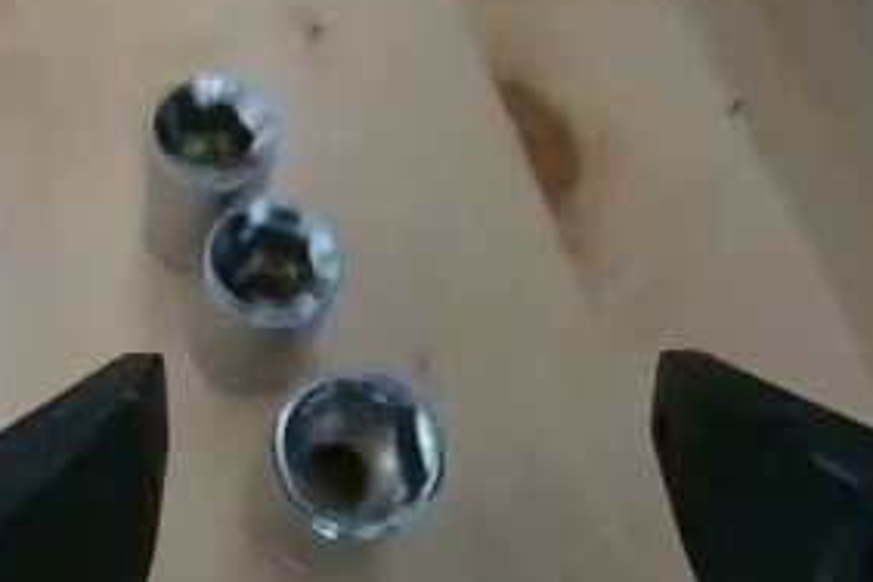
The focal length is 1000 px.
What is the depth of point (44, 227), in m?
0.145
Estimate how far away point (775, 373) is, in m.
0.157
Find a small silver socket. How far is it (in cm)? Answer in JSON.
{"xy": [212, 125], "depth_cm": 13.1}
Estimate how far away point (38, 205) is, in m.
0.146
